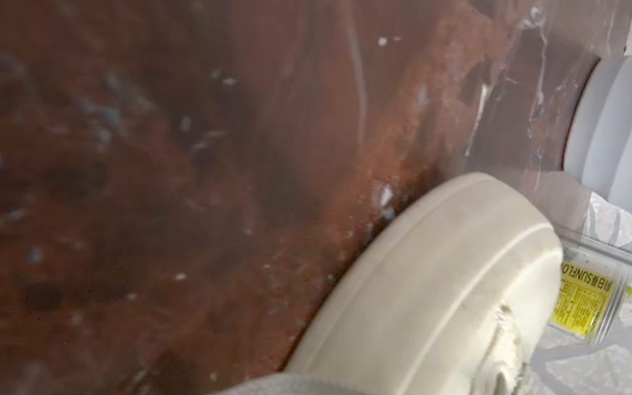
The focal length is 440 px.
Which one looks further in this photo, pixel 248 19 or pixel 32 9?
pixel 248 19

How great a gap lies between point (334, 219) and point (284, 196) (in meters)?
0.022

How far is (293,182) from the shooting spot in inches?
4.15

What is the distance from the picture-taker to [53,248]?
0.073 m

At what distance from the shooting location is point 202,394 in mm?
103

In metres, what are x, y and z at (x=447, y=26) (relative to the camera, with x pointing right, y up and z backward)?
(0.041, 0.048, -0.136)

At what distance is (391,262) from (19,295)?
8.4 centimetres

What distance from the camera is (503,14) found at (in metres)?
0.164

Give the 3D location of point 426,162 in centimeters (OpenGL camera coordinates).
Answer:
(3.9, 1.1, -15.2)

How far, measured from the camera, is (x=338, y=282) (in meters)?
0.132

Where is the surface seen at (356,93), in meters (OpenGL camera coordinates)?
(0.011, 0.023, -0.113)

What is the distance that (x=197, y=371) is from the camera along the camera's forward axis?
0.327 ft

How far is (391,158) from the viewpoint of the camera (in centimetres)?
13.4

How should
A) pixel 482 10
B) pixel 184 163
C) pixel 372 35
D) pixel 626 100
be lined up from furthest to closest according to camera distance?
pixel 626 100
pixel 482 10
pixel 372 35
pixel 184 163

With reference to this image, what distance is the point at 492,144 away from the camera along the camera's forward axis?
0.646ft

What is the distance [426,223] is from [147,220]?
81mm

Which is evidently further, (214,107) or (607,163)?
(607,163)

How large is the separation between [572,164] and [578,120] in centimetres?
3.5

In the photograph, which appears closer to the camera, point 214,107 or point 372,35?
point 214,107

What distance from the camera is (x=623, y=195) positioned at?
29.9cm

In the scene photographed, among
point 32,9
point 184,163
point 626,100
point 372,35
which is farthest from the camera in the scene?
point 626,100

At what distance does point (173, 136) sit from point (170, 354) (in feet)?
0.133

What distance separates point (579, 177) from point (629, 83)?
0.251 ft
